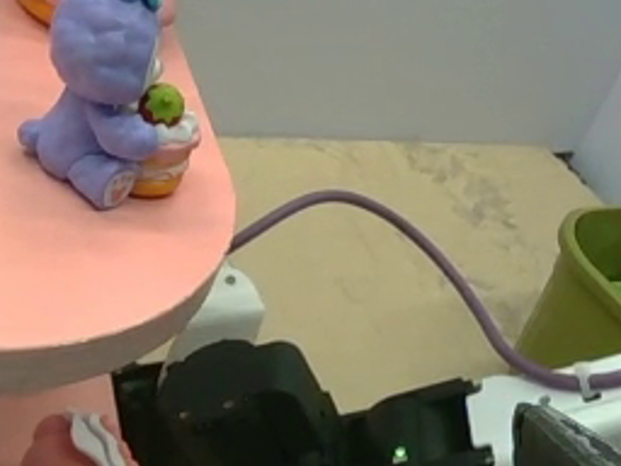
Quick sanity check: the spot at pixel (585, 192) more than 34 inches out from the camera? yes
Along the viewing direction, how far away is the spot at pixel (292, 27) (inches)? approximately 38.9 inches
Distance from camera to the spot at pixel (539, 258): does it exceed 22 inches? yes
